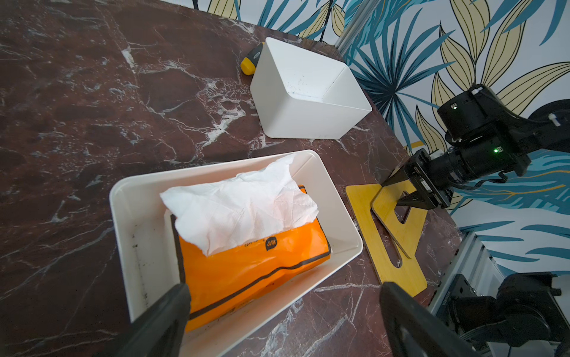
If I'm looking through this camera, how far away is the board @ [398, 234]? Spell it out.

Forty-one centimetres.

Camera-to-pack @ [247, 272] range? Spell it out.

Seventeen centimetres.

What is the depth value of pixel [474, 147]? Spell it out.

Thirty-two centimetres.

